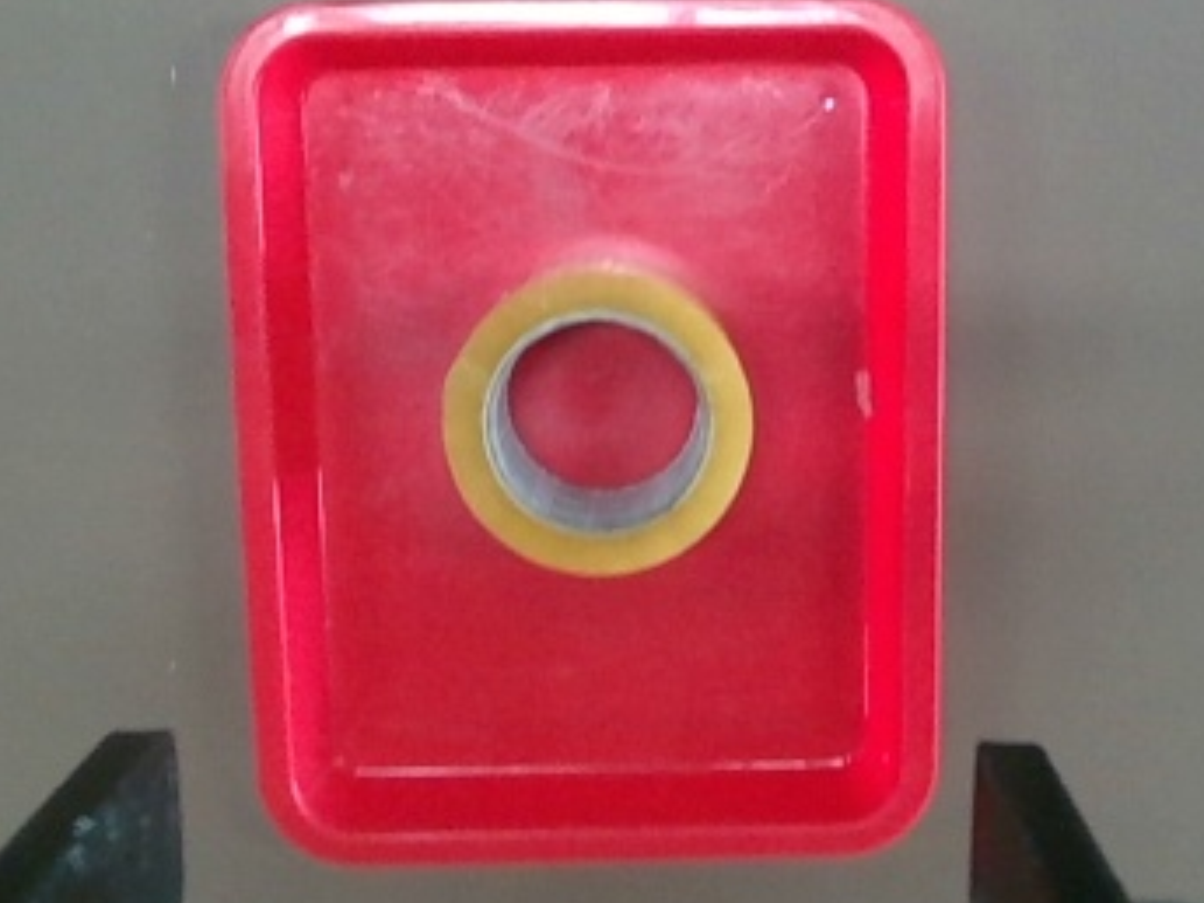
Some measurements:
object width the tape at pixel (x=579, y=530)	11 cm
